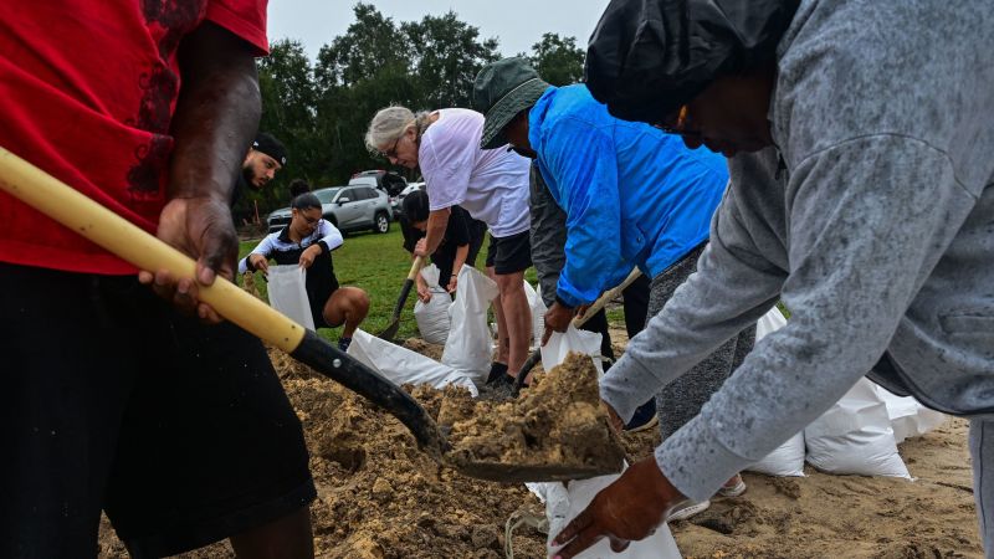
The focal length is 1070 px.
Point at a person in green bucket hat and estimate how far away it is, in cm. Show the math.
Pixel: (615, 211)
Edge pixels: (522, 59), (742, 487)
Size in pixels = √((742 − 522)² + (487 − 59)²) = 481 px
Real size ≈ 133.5 cm
Distance = focal length × real size ÷ size in pixels = 1070 × 133.5 ÷ 481 = 297.0 cm
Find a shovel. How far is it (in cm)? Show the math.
Pixel: (577, 324)
Edge pixels: (512, 393), (638, 268)
Size in pixels = √((638 − 512)² + (393 − 268)²) = 177 px
Real size ≈ 55.3 cm
Distance = focal length × real size ÷ size in pixels = 1070 × 55.3 ÷ 177 = 334.3 cm
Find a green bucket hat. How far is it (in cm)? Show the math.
Pixel: (505, 96)
Edge pixels: (480, 145), (523, 59)
Size in pixels = √((523 − 480)² + (145 − 59)²) = 96 px
Real size ≈ 29.7 cm
Distance = focal length × real size ÷ size in pixels = 1070 × 29.7 ÷ 96 = 331.0 cm
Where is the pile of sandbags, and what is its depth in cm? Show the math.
Pixel: (849, 430)
Edge pixels: (752, 465), (941, 422)
Size in pixels = √((941 − 752)² + (465 − 422)²) = 194 px
Real size ≈ 56.1 cm
Distance = focal length × real size ÷ size in pixels = 1070 × 56.1 ÷ 194 = 309.4 cm
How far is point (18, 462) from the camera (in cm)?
171.3
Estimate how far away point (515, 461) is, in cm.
209.2
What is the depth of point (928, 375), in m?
1.73
